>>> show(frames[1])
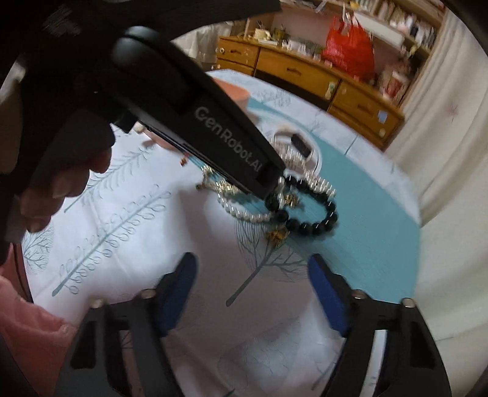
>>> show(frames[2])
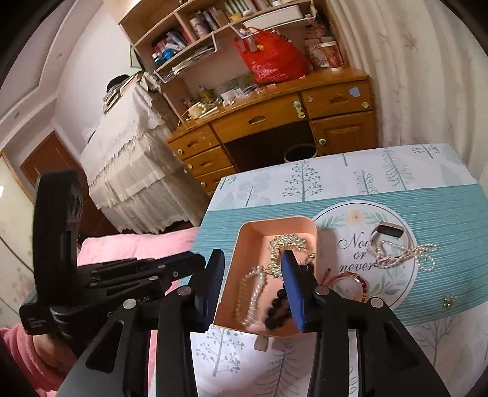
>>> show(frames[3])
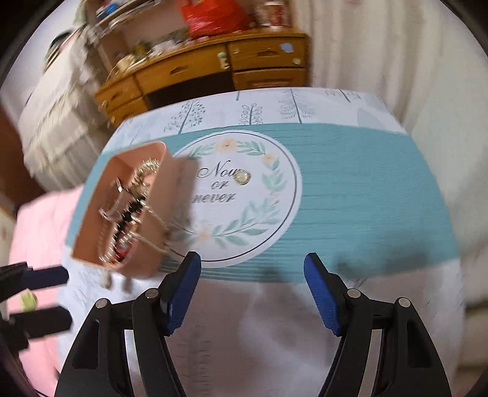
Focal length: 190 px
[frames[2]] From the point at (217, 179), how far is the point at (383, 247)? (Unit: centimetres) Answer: ~113.9 centimetres
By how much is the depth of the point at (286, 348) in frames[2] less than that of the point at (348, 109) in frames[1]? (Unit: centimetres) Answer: 54.6 centimetres
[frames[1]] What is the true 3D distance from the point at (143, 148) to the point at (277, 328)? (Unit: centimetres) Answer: ~27.2 centimetres
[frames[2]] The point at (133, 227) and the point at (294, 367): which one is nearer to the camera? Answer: The point at (294, 367)
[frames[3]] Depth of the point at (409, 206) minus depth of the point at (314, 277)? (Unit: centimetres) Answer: ~7.8 centimetres
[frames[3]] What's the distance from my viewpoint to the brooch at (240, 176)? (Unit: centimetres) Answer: ~22.5 centimetres
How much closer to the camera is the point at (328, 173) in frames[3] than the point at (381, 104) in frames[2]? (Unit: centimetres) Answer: 36.0 centimetres
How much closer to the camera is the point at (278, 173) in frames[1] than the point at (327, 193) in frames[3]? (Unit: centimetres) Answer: 10.9 centimetres
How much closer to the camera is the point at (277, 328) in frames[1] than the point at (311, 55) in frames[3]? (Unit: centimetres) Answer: 44.4 centimetres
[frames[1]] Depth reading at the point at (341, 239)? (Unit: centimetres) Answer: ~20.4 centimetres
